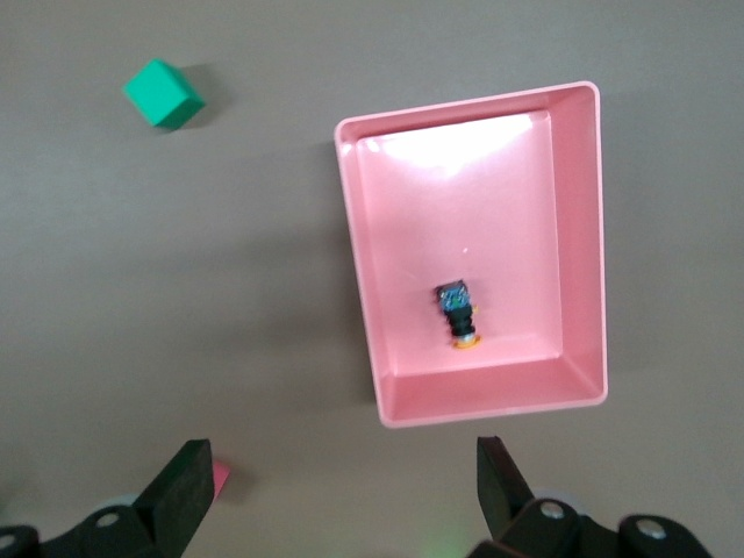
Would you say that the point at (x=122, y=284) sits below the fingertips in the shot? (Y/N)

N

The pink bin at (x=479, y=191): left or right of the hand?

right

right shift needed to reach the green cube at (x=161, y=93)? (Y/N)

N

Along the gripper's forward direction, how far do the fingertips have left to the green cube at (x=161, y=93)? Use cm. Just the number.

32.1

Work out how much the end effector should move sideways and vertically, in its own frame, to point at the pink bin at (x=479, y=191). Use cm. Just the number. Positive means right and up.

[13.5, 12.1]

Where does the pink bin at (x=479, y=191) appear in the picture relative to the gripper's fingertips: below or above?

above

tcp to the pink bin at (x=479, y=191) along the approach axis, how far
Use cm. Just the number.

36.8

